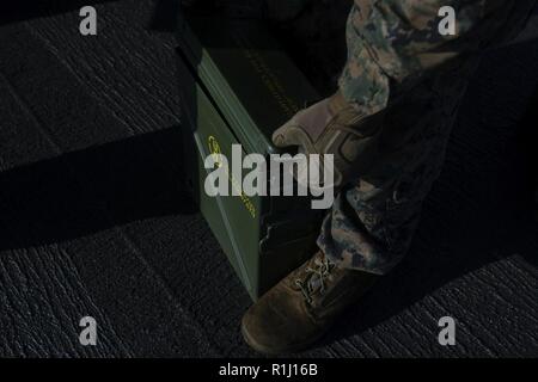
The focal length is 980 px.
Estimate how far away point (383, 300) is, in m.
1.902
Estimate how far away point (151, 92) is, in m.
2.229
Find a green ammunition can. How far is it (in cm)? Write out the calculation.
Location: (248, 118)
Edge pixels: (221, 18), (271, 285)
Apparent size = √((271 − 221)² + (285 − 18)²) = 272 px
True size ≈ 47.1 cm
Distance = focal length × true size ÷ apparent size = 980 × 47.1 ÷ 272 = 169.7 cm
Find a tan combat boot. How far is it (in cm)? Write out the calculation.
Location: (303, 306)
Edge pixels: (246, 342), (371, 273)
Apparent size = √((371 − 246)² + (342 − 273)²) = 143 px
True size ≈ 26.5 cm
Distance = focal length × true size ÷ apparent size = 980 × 26.5 ÷ 143 = 181.6 cm
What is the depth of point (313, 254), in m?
1.857
